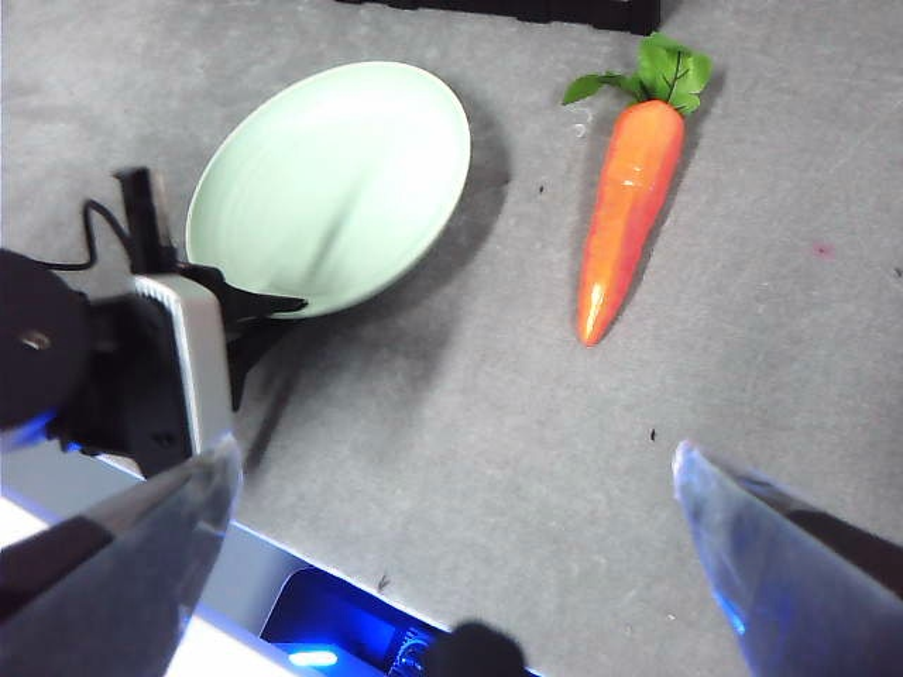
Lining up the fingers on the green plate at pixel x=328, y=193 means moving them 92 mm left and 6 mm up.
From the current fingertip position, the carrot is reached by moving 120 mm right, 80 mm up and 277 mm forward.
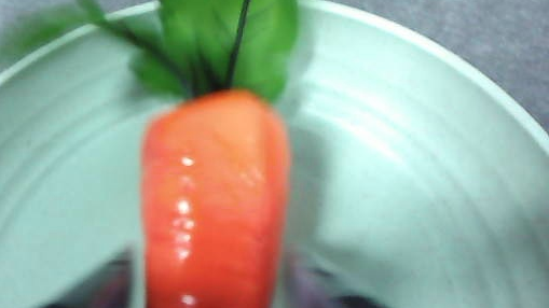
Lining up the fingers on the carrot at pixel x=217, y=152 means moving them 1 mm right and 34 mm up.
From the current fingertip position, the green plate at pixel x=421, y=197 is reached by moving 62 mm right, 11 mm up and 16 mm forward.
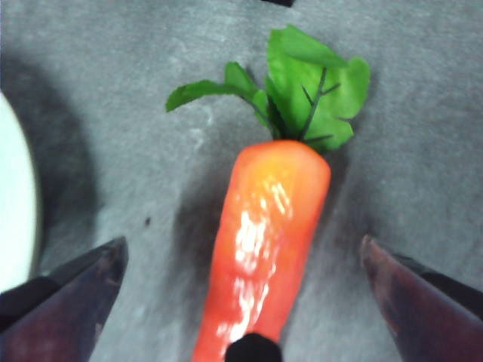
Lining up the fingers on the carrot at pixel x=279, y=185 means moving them 11 mm right and 27 mm up.
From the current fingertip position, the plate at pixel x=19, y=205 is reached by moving 104 mm left, 5 mm up and 27 mm forward.
